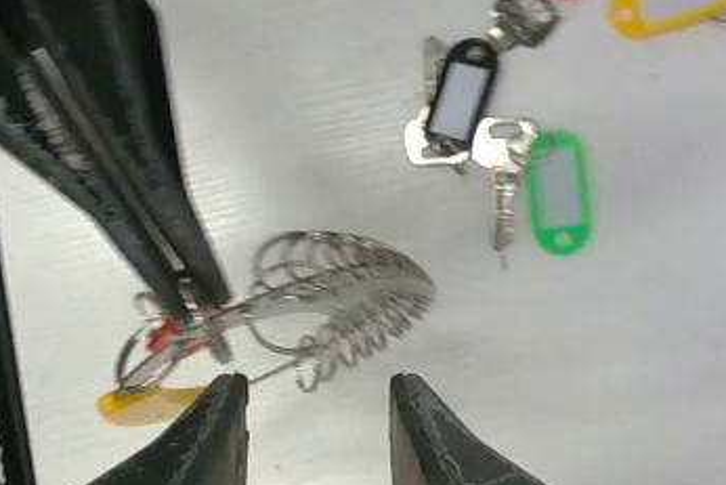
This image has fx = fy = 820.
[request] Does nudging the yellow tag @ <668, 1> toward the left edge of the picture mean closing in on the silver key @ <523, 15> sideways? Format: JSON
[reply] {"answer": "yes"}
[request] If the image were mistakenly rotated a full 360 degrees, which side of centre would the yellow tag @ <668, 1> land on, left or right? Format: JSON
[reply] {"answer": "right"}
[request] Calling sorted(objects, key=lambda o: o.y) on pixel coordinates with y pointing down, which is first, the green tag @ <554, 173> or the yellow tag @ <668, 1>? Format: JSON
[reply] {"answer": "the yellow tag"}
